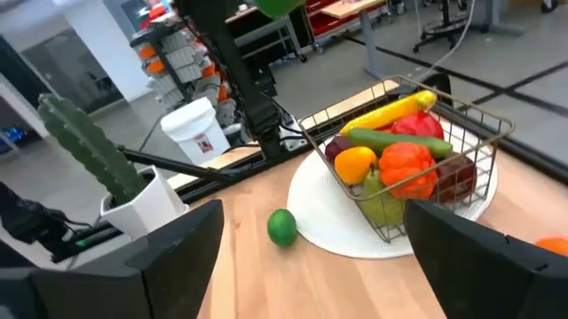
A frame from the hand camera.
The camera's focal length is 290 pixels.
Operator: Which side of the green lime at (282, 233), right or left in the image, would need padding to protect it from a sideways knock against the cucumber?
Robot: right
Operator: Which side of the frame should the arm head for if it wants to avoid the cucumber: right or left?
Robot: left
